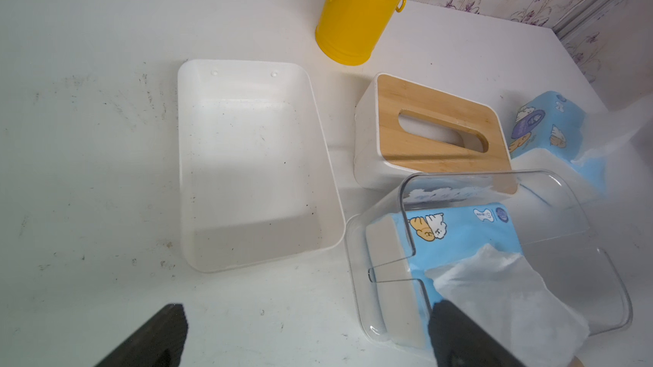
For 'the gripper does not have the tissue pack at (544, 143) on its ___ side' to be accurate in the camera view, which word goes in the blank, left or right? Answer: left
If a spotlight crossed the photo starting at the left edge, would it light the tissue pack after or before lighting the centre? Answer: after
